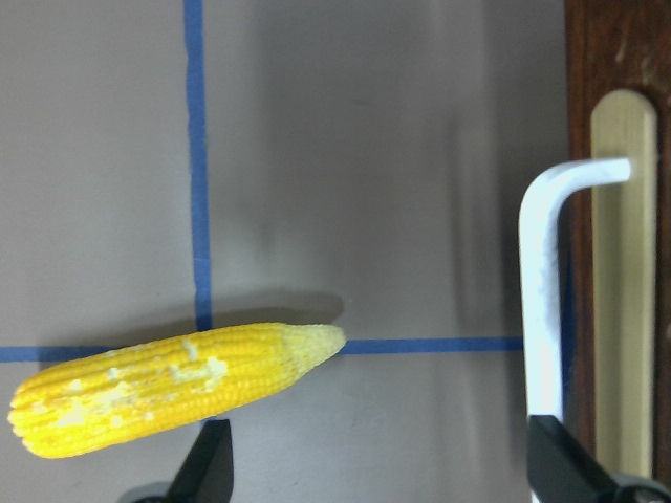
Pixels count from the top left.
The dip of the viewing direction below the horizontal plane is 77°.
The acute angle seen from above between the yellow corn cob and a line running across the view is 14°.
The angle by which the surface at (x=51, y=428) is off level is 3°.
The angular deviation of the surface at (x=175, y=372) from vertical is 62°.
